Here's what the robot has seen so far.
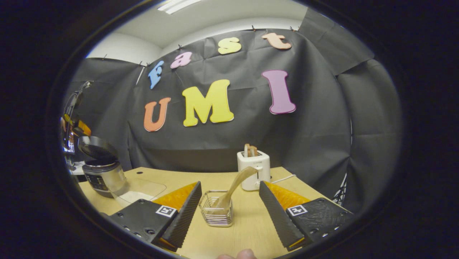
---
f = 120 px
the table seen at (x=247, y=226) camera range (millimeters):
215
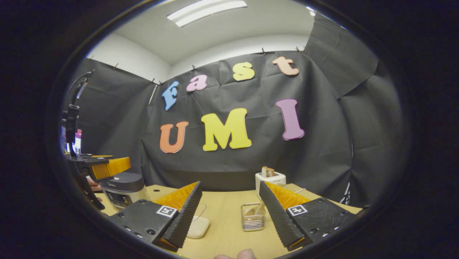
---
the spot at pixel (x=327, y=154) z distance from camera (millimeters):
569
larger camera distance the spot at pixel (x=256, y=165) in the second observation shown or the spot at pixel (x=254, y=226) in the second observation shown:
spot at pixel (x=256, y=165) in the second observation shown
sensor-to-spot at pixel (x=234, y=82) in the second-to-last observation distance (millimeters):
642
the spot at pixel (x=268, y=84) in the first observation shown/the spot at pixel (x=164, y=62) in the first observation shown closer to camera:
spot at pixel (x=268, y=84) in the first observation shown
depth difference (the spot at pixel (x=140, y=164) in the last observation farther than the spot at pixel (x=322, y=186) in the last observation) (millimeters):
409
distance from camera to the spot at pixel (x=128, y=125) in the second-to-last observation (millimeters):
926
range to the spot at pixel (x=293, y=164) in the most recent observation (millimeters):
653
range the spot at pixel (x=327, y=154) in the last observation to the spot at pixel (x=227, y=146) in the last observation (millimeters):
701
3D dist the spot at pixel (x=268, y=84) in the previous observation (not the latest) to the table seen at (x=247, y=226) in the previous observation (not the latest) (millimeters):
731
